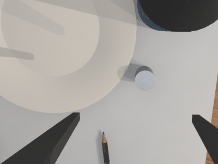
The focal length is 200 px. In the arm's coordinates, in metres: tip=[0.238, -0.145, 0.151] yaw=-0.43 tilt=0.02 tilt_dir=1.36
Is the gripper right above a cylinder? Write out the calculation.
Cylinder: at (144, 78)
Spot straight below the gripper: (136, 81)
Gap right in the image ≈ 0.009 m
Gap up in the image ≈ 0.012 m
Image right, in the arm's axes = (cos(yaw), sin(yaw)) = (cos(-0.43), sin(-0.43)) = (0.909, -0.417)
Image up, in the arm's axes = (-sin(yaw), cos(yaw)) = (0.417, 0.909)
Move = gap right × image right + gap up × image up = 0.009 × (0.909, -0.417) + 0.012 × (0.417, 0.909) = (0.013, 0.007) m
Goal = tip + move = (0.238, -0.145) + (0.013, 0.007) = (0.251, -0.138) m
Distance to move = √(0.013² + 0.007²) = 0.015 m
Lined up (within 0.02 m)? 0.015 < 0.02, so yes
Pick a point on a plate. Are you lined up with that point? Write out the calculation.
Plate: at (46, 24)
Spot straight below the gripper: (136, 81)
Gap right in the image ≈ -0.111 m
Gap up in the image ≈ 0.070 m
Image right, in the arm's axes = (cos(yaw), sin(yaw)) = (cos(-0.43), sin(-0.43)) = (0.909, -0.417)
Image up, in the arm's axes = (-sin(yaw), cos(yaw)) = (0.417, 0.909)
Move = gap right × image right + gap up × image up = -0.111 × (0.909, -0.417) + 0.070 × (0.417, 0.909) = (-0.072, 0.110) m
Goal = tip + move = (0.238, -0.145) + (-0.072, 0.110) = (0.166, -0.035) m
Distance to move = √((-0.072)² + 0.110²) = 0.131 m
Lined up (within 0.02 m)? 0.131 ≥ 0.02, so no
